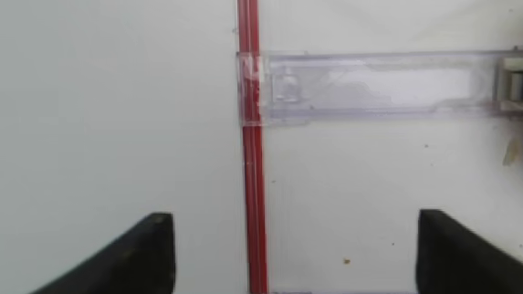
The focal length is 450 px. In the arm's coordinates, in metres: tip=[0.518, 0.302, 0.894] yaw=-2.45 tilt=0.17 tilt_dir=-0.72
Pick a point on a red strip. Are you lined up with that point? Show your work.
Red strip: pixel (248, 152)
Going straight down, the gripper lands at: (299, 142)
Gap right in the image ≈ -0.028 m
Gap up in the image ≈ -0.005 m
Image right, in the arm's axes = (cos(yaw), sin(yaw)) = (cos(-2.45), sin(-2.45)) = (-0.770, -0.638)
Image up, in the arm's axes = (-sin(yaw), cos(yaw)) = (0.638, -0.770)
Move = gap right × image right + gap up × image up = -0.028 × (-0.770, -0.638) + (-0.005) × (0.638, -0.770) = (0.018, 0.022) m
Goal = tip + move = (0.518, 0.302) + (0.018, 0.022) = (0.536, 0.324) m
Distance to move = √(0.018² + 0.022²) = 0.028 m
Lined up (within 0.02 m)? 0.028 ≥ 0.02, so no
